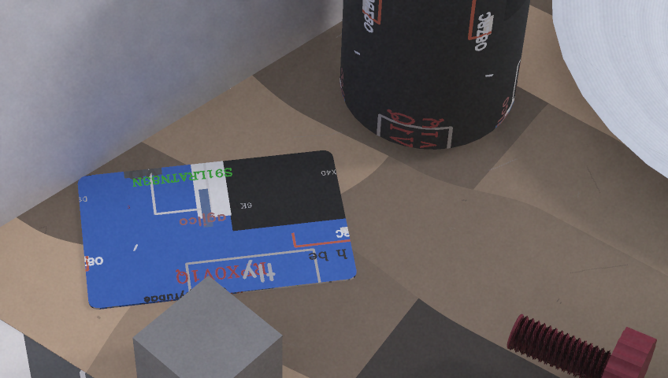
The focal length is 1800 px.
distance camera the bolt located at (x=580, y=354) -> 54.0cm
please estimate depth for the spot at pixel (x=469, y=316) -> 57.1cm
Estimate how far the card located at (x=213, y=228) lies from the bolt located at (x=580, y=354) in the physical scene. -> 12.9cm
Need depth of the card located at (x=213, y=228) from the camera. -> 58.9cm
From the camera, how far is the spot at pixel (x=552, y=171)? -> 60.8cm
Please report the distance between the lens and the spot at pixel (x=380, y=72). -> 58.4cm
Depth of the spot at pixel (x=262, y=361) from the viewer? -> 52.7cm
